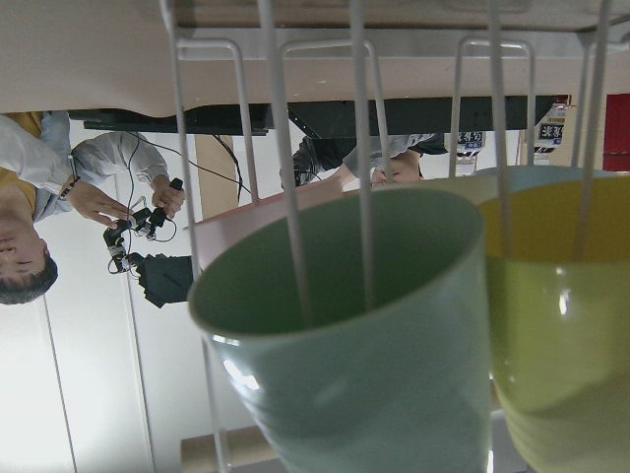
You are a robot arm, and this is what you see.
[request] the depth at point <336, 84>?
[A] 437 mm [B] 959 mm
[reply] A
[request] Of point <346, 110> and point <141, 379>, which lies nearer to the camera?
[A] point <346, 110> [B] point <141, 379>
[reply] A
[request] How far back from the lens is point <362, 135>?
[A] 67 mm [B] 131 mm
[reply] B
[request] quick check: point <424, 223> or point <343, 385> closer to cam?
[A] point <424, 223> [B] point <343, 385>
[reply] B
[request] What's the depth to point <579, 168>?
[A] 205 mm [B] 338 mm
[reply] A
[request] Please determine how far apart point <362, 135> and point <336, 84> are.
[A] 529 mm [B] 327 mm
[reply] B
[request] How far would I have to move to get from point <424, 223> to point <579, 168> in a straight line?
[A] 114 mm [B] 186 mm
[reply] A
